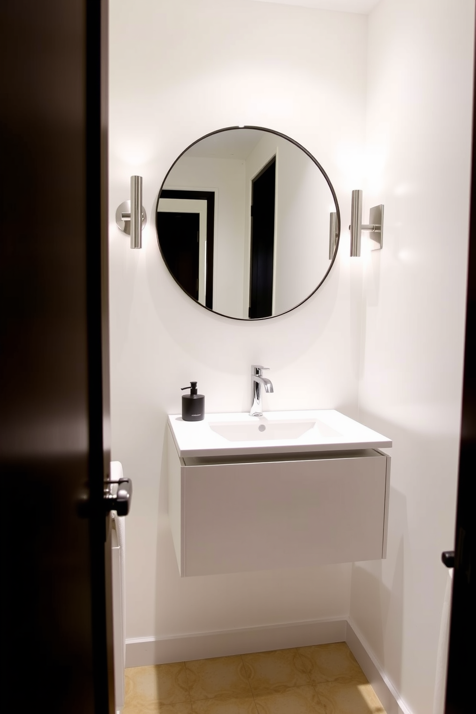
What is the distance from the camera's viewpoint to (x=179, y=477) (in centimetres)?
153

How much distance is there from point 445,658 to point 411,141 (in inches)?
54.0

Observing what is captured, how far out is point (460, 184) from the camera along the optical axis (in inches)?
53.8

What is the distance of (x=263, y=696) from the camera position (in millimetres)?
1812

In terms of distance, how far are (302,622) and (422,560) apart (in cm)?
74

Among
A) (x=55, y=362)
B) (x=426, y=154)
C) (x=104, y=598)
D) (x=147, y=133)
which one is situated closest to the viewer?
(x=55, y=362)

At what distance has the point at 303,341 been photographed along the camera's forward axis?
2010mm

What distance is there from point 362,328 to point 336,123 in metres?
0.75

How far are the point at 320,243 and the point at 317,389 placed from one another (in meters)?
0.54

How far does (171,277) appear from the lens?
1.89 meters

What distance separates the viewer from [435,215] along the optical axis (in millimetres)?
1495

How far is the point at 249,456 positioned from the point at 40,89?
47.5 inches

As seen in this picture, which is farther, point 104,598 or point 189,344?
point 189,344

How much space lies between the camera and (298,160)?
193 centimetres

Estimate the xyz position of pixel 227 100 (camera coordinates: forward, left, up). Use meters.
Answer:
(1.87, 0.04, 0.88)

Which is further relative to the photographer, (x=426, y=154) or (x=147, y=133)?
(x=147, y=133)

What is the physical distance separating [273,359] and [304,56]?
1.07 meters

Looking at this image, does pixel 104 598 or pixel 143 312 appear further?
pixel 143 312

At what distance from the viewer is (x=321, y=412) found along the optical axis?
6.56 ft

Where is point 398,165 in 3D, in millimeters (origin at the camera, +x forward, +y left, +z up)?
(1721, -506, 606)

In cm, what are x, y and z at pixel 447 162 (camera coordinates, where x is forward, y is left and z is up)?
(143, -55, 51)

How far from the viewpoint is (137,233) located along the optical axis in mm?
1719

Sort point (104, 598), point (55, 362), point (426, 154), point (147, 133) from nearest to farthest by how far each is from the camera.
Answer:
point (55, 362) → point (104, 598) → point (426, 154) → point (147, 133)
